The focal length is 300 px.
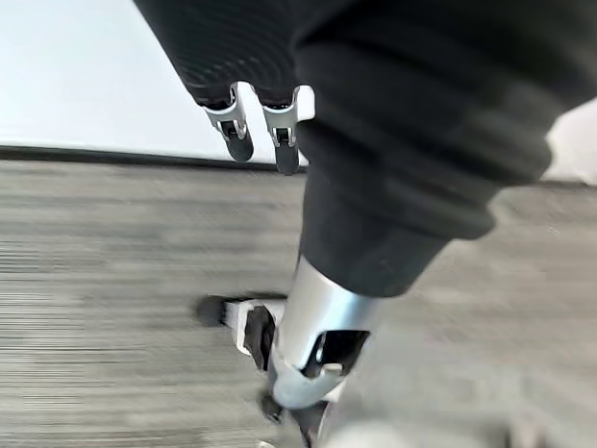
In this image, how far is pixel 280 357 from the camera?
0.430 feet

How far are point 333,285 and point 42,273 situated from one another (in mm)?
632

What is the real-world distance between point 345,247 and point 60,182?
2.124ft

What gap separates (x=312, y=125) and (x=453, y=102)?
26 mm

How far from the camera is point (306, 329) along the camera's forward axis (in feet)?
0.343

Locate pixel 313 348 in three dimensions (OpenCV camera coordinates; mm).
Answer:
(6, 47, 111)

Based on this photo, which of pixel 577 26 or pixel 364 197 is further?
pixel 364 197

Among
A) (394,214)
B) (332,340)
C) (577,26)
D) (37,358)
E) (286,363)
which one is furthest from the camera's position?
(37,358)

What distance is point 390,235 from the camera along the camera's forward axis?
0.218 feet

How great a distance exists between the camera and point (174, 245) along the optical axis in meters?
0.568

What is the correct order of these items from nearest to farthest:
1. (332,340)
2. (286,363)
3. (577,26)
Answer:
(577,26), (332,340), (286,363)

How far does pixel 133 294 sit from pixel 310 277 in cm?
54.6

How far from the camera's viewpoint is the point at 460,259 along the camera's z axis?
2.048 feet

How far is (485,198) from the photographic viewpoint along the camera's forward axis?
6.2 centimetres

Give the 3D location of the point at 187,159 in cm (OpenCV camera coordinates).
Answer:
(-21.2, -12.4, 59.8)

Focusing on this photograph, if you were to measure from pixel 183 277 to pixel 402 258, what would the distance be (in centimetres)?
54.6

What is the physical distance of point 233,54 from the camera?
0.229ft

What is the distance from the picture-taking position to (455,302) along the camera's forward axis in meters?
0.604

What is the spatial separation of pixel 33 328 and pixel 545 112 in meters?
0.697

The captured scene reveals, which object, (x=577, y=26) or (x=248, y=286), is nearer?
(x=577, y=26)

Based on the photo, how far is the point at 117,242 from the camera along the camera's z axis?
1.795 ft

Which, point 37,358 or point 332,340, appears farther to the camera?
point 37,358

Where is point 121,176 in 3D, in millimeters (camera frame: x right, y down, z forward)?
(-320, -85, 566)
